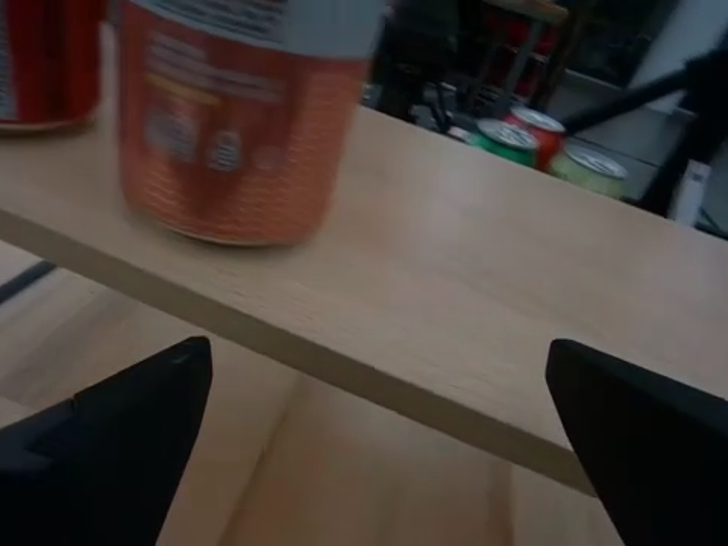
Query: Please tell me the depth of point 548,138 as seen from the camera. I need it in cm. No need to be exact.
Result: 47
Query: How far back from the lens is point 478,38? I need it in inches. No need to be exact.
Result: 135
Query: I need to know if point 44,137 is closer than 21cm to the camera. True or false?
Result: true
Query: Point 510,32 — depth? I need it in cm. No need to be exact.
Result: 334
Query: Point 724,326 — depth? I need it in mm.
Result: 205
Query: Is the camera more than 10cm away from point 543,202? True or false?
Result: true
